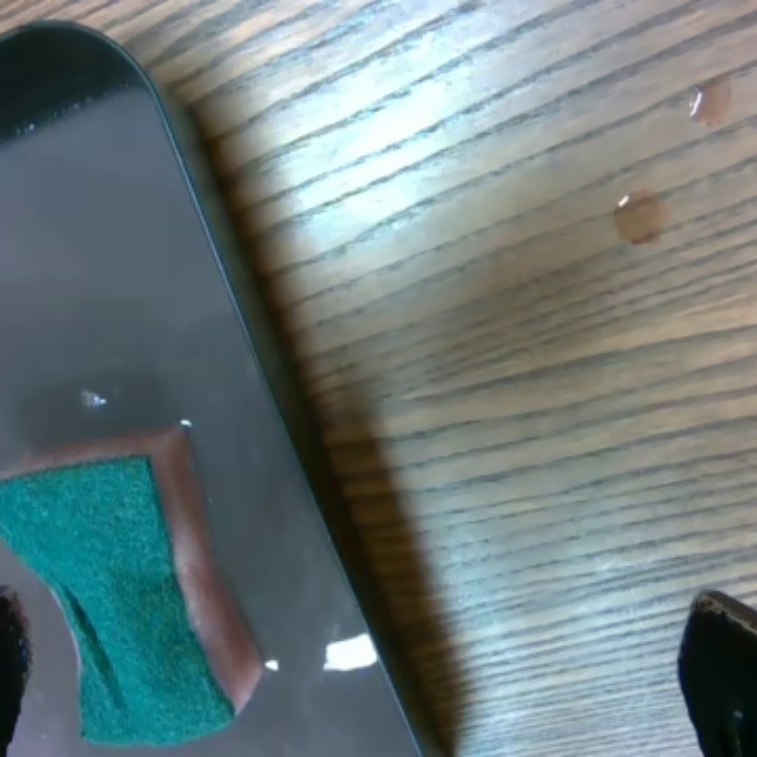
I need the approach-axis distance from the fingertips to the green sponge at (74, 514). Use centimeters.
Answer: 8.6 cm
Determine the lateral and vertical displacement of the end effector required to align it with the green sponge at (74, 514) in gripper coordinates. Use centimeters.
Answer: left 7.9 cm, then down 4.4 cm
